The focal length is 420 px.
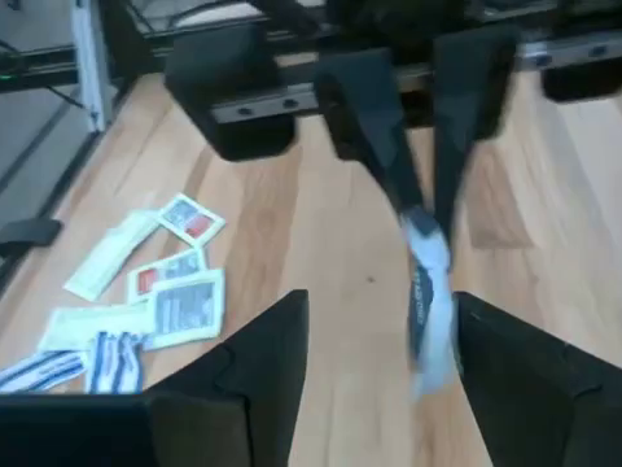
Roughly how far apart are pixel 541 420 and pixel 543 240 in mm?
233

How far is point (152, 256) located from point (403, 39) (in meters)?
0.25

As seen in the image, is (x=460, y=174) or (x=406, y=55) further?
(x=406, y=55)

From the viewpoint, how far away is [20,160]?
1.86 metres

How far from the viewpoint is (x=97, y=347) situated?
0.29 meters

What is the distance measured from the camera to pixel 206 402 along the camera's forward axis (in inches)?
1.87

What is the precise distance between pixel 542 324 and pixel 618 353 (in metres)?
0.04

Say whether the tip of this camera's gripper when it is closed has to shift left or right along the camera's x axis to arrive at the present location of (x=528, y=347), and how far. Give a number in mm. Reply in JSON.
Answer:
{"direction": "right", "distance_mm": 20}

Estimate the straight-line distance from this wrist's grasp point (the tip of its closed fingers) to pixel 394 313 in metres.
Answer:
0.16

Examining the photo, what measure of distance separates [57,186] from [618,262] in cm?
46.4

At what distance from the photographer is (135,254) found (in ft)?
1.10

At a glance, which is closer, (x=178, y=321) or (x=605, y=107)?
(x=178, y=321)

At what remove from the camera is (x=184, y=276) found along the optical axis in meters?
0.31

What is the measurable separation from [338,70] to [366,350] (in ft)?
0.53

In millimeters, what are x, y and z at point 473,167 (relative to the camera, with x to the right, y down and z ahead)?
(126, -50, 315)

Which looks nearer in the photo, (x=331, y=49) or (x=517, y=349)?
(x=517, y=349)

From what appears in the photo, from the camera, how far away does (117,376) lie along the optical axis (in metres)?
0.27

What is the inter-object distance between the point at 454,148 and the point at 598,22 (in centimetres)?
7.8

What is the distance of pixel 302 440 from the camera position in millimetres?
225

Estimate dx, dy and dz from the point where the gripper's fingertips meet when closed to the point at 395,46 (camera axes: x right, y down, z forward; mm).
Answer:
(13, -88, 45)

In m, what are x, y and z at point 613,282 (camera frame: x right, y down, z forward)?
(0.180, 0.029, 0.237)

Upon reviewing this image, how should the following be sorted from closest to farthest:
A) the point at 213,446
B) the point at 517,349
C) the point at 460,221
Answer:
the point at 213,446 → the point at 517,349 → the point at 460,221

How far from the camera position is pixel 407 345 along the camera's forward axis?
242mm

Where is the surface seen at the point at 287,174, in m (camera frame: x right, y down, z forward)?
(-0.019, -0.050, 0.357)

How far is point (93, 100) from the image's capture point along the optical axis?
0.46 m

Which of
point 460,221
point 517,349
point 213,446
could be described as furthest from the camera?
point 460,221

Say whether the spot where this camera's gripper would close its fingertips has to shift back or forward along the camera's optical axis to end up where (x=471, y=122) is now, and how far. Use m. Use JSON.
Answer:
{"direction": "forward", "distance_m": 0.028}
